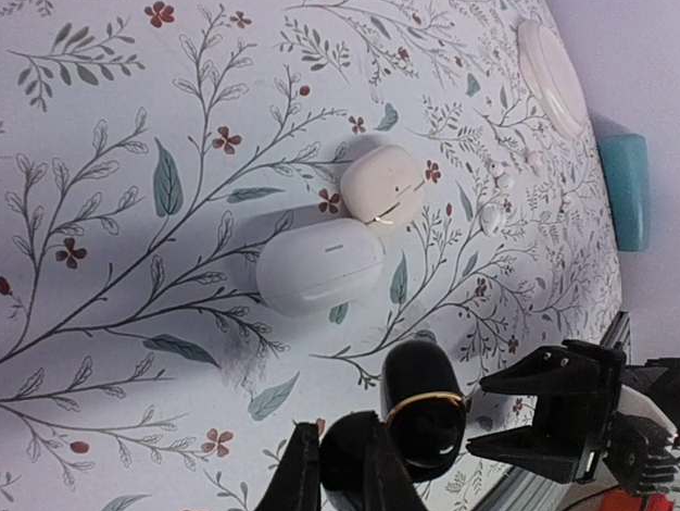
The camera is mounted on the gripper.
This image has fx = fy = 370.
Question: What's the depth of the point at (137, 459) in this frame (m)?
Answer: Looks like 0.126 metres.

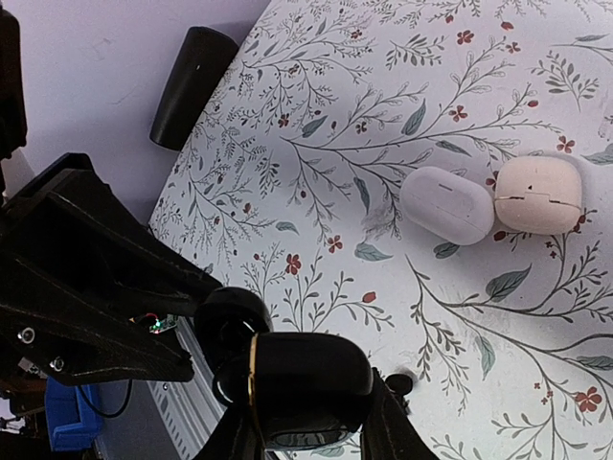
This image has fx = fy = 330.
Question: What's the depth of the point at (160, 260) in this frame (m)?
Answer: Looks like 0.102 metres.

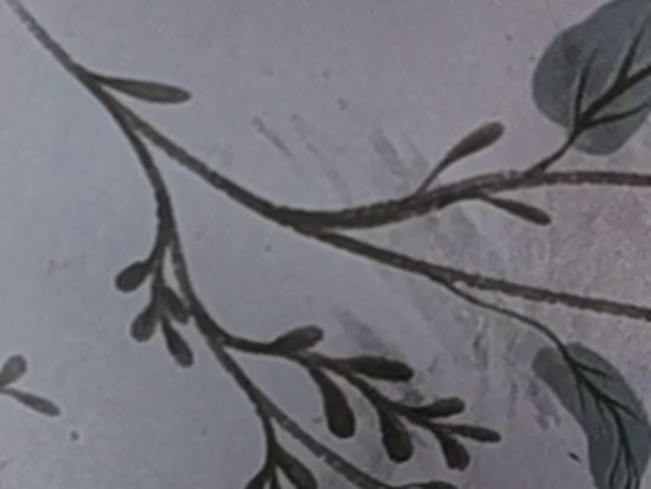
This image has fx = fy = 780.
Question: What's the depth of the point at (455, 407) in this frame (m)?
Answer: Looks like 0.088 metres.

